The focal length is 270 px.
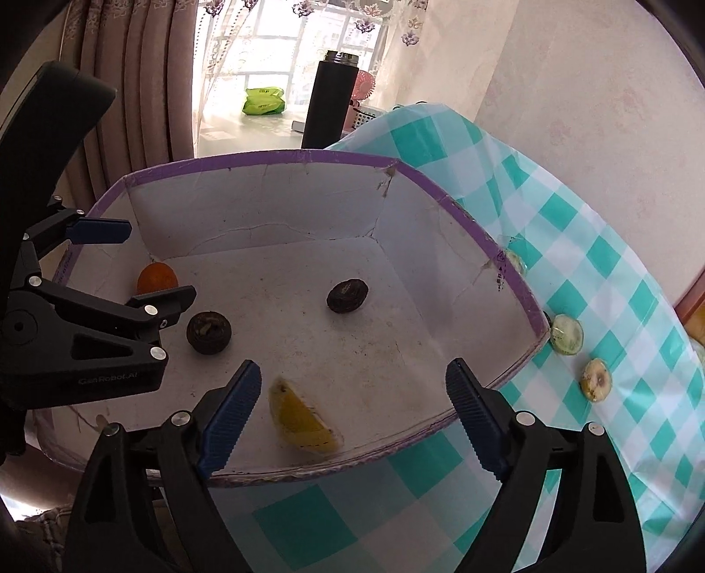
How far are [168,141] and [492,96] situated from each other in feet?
2.884

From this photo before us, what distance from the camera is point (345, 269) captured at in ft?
1.015

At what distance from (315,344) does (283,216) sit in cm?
14.9

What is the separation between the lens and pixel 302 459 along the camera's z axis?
171 mm

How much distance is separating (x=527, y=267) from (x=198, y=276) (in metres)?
0.451

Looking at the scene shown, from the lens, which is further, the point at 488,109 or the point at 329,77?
the point at 488,109

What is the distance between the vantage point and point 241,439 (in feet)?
0.558

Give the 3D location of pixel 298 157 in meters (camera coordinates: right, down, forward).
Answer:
(-0.057, -0.137, 0.247)

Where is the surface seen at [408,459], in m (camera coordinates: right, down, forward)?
(0.044, 0.135, 0.188)

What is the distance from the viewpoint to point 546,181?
1.221 feet

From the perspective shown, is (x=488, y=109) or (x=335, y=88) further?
(x=488, y=109)

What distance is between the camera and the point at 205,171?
21.4 centimetres

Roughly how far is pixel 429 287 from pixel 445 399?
11.6cm

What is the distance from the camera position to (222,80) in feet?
1.956

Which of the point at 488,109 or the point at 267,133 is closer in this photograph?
the point at 267,133

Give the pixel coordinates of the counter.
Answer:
[617, 273]

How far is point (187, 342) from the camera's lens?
0.209 m

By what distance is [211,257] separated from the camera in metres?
0.278
